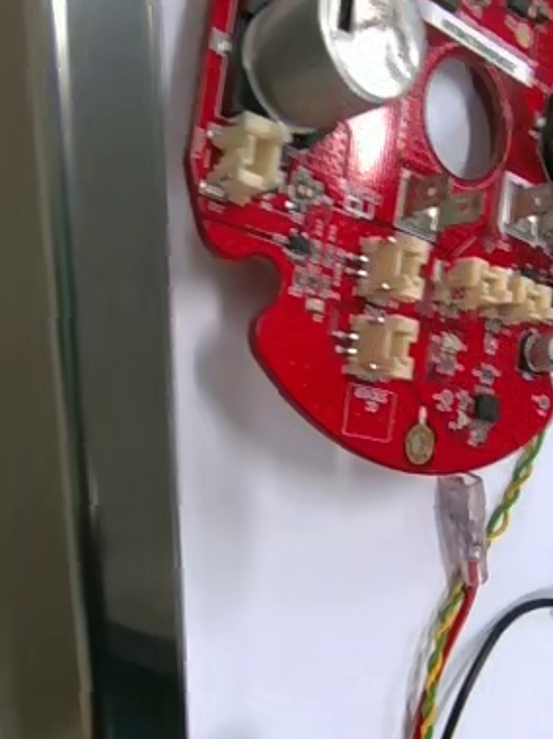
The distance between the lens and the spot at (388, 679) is 15.0 cm.
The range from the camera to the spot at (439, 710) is 16.0 cm.
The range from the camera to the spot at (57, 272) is 8.3 cm.
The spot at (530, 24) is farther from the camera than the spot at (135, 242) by 4.5 cm.
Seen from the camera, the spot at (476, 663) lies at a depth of 16.3 cm.
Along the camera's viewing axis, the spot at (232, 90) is 9.8 cm out.
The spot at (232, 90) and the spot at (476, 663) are 12.7 cm apart.
